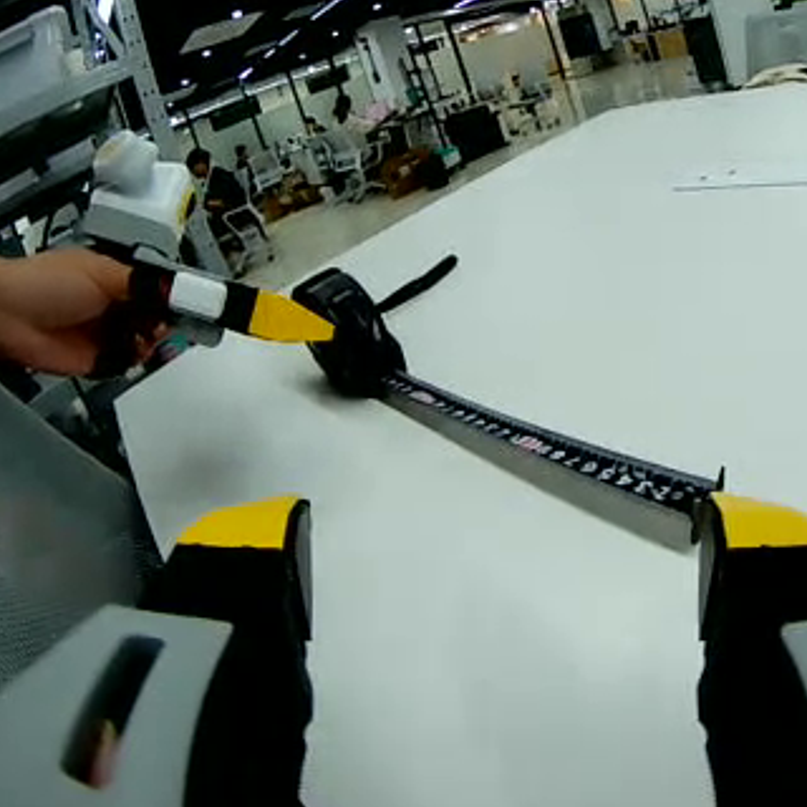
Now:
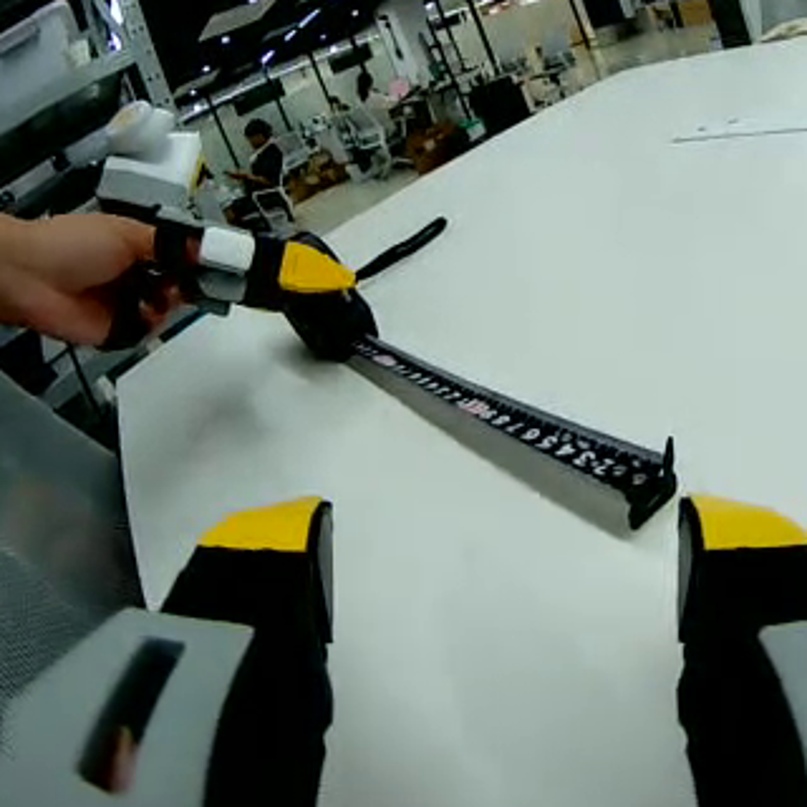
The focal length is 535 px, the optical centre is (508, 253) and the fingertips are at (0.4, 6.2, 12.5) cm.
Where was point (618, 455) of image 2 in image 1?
[674, 483]
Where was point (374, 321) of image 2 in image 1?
[403, 356]
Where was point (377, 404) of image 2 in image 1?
[414, 437]
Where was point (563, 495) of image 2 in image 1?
[623, 520]
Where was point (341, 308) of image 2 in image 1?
[370, 345]
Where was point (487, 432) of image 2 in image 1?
[542, 465]
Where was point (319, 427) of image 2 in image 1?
[348, 458]
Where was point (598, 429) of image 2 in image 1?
[652, 461]
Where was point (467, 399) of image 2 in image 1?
[519, 436]
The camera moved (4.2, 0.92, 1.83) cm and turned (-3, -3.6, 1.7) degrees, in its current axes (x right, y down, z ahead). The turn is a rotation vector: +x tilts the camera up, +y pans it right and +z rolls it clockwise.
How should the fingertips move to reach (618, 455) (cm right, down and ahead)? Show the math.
Same point in image 1: (674, 483)
Lens distortion: too large to triangulate
Depth ≈ 17.2 cm
Right of the camera ≈ 3.8 cm
Down from the camera ≈ 7.0 cm
Offset = (right, down, depth) - fingertips = (3.8, 7.0, 17.2) - (0.4, 6.2, 12.5) = (3.4, 0.8, 4.7) cm
Between the fingers? no
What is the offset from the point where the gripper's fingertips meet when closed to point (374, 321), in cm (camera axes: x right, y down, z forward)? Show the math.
Same point in image 1: (403, 356)
Lens distortion: small
Without the rotation = (403, 356) rotated by (3, 3.6, -1.7) degrees = (441, 329)
Shift in x = 441 - 374 = 67 px
Pixels from centre = 441 - 508 = -67 px
Depth = (focal length · move right - pixels from centre · move ahead) / shift = (535 · 4.2 - (-67) · 1.83) / 67 = (2247 - (-122.61)) / 67 = 2369.61 / 67 = 35.4 cm
Right of the camera ≈ -9.1 cm
Down from the camera ≈ 4.6 cm
Offset = (right, down, depth) - fingertips = (-9.1, 4.6, 35.4) - (0.4, 6.2, 12.5) = (-9.5, -1.6, 22.9) cm
Between the fingers? no
